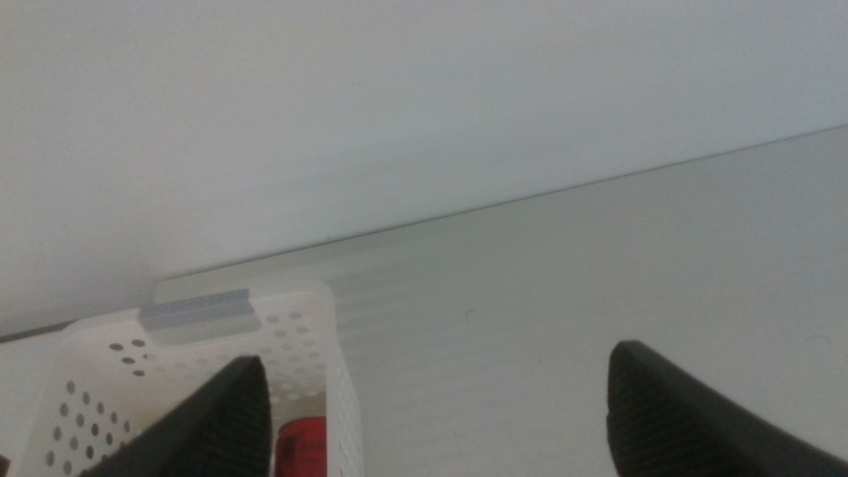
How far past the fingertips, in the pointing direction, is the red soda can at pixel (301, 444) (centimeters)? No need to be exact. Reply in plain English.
The forward distance from the fingertips along the gripper's axis to the red soda can at pixel (301, 444) is 27 centimeters.
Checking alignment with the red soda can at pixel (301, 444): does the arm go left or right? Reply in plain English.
Relative to my fingers, the red soda can at pixel (301, 444) is on my left.
